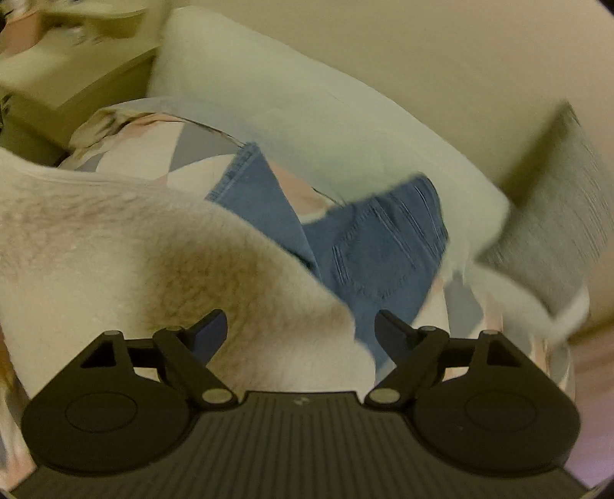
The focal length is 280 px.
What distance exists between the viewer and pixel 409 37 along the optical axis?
1.407 feet

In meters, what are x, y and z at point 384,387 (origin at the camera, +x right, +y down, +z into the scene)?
(0.020, 0.034, 0.060)

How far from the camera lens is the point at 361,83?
45.1 cm

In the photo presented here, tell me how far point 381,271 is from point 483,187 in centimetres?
30.8

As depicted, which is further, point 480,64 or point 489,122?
point 489,122

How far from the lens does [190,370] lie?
67mm

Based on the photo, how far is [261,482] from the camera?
0.110 ft

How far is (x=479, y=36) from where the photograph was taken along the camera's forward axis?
1.198 ft

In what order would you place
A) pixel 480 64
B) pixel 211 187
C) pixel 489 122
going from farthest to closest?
pixel 489 122, pixel 480 64, pixel 211 187

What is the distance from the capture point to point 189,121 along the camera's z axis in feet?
1.316

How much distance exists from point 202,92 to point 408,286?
453 mm

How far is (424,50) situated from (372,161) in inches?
11.00

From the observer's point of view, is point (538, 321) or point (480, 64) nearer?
point (480, 64)

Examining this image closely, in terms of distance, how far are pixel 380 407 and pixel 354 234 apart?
1.186ft

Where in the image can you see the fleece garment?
(114, 245)

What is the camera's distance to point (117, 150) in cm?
35.1

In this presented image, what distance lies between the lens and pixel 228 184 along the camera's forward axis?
0.345 m

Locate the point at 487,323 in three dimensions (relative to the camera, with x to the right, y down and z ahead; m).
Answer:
(0.371, 0.156, 0.470)
